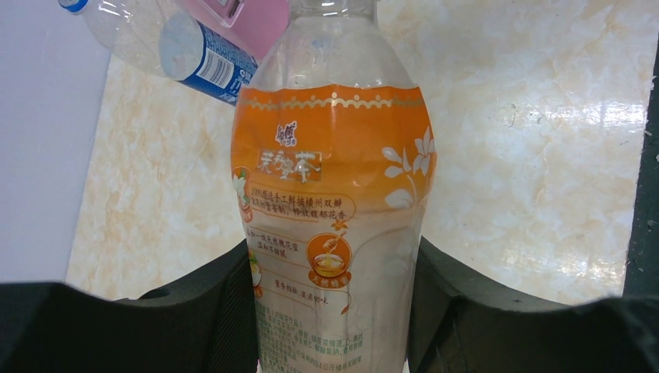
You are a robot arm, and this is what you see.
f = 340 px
### Give me the range from the camera to the spot at pixel (434, 318).
9.1 cm.

### Could you tell me how far apart the spot at pixel (235, 78) and the spot at pixel (464, 267) really are?
27.2 cm.

### For this image, determine the depth of the spot at pixel (235, 78).
30.4 cm.

### i need the depth for the spot at pixel (464, 267)
9.6 cm.

### How far is the spot at pixel (551, 235) away from the spot at pixel (434, 318)?
24.0 cm.

### From where the camera stands, is the spot at pixel (140, 103) or the spot at pixel (452, 163) closer?
The spot at pixel (452, 163).

### How far back from the lens is the spot at pixel (399, 357)?
11.0 cm.

